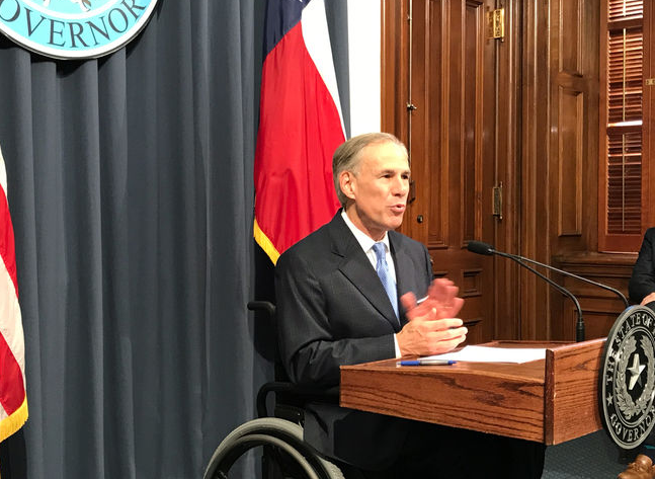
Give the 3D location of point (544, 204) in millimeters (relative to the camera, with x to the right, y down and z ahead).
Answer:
(1233, -202, 5168)

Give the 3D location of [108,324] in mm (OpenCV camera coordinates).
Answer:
(-789, 307, 3308)

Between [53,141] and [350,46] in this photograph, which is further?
[350,46]

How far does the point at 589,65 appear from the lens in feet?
17.5

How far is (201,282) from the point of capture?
3470 mm

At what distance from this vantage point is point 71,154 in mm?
3209

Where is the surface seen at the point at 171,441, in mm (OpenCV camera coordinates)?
(-597, 771, 3498)

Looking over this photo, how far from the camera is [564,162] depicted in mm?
5285

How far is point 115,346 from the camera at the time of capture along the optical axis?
10.8 ft

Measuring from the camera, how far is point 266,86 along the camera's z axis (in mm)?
3581

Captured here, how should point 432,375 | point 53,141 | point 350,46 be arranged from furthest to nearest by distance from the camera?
point 350,46 > point 53,141 > point 432,375

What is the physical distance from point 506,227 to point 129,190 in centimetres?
249

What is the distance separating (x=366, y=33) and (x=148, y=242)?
61.2 inches

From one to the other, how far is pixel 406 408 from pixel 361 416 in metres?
0.23

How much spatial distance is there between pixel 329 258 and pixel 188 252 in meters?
1.32

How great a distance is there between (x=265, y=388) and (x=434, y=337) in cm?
51

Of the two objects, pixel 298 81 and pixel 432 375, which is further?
pixel 298 81

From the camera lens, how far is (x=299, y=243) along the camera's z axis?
2.29 m

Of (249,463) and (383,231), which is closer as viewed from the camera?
(383,231)

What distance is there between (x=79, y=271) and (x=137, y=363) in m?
0.44

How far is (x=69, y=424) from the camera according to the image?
320 centimetres

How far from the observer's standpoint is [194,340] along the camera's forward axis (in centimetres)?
346

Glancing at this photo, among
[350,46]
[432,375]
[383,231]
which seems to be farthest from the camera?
[350,46]
